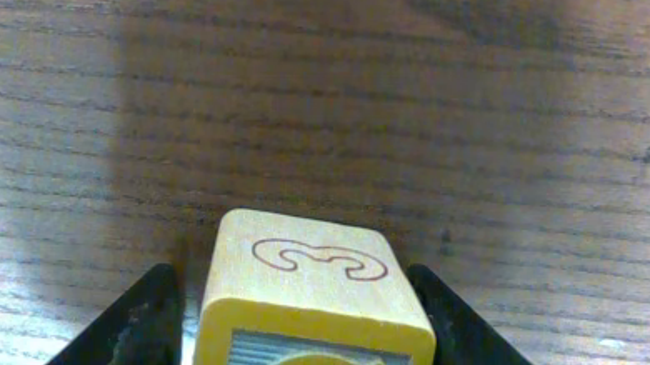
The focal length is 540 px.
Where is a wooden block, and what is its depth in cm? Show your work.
Location: (315, 329)
Opposite edges: (202, 307), (420, 307)
Size in pixels = 420 - 202 = 218 px
Physical size ≈ 2.9 cm
Depth = focal length * physical size / size in pixels = 540 * 2.9 / 218 = 7.2 cm
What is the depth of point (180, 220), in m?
0.095
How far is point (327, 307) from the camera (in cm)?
6.8
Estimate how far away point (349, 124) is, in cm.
9.3
